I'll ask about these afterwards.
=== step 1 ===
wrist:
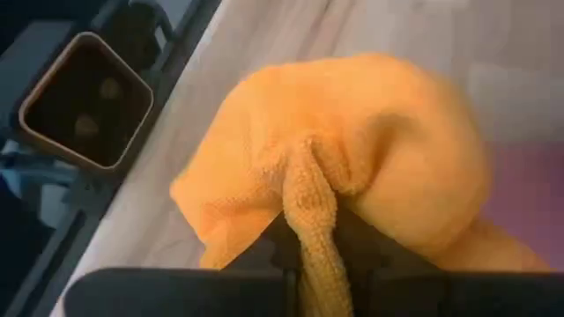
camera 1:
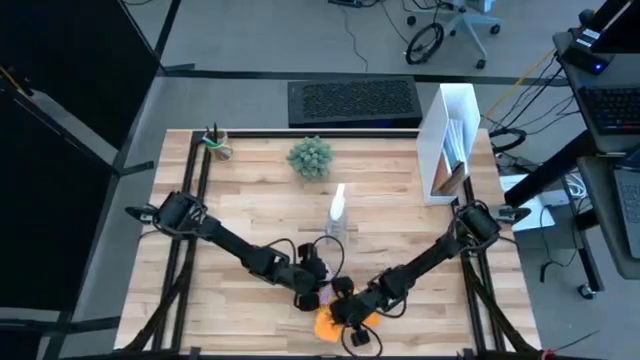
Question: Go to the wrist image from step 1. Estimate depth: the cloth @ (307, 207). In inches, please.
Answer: about 3.1 in

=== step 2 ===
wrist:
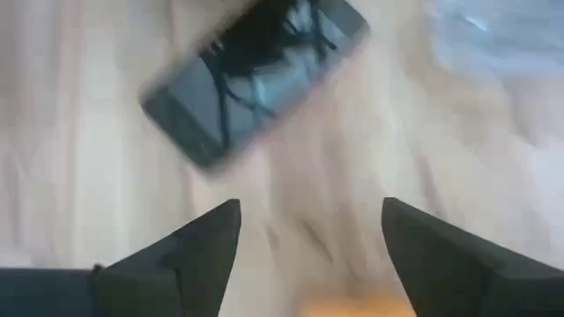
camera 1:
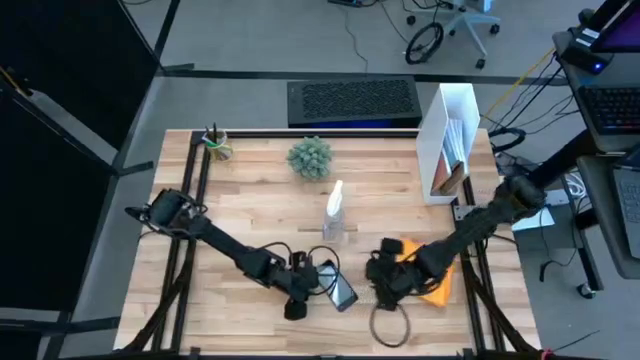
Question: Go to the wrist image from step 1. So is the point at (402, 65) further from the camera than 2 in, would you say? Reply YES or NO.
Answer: YES

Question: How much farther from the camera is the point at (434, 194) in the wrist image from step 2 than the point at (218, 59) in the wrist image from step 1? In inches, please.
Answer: 2.2 in

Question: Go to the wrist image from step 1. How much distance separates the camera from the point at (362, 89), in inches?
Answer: about 3.6 in

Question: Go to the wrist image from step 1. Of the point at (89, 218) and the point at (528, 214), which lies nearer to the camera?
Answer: the point at (528, 214)

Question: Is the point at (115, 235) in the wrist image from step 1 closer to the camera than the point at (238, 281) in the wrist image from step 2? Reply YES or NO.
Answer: YES

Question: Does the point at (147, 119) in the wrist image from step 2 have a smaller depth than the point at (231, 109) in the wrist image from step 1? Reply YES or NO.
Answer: NO

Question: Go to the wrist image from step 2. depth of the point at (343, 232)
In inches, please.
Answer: about 7.2 in

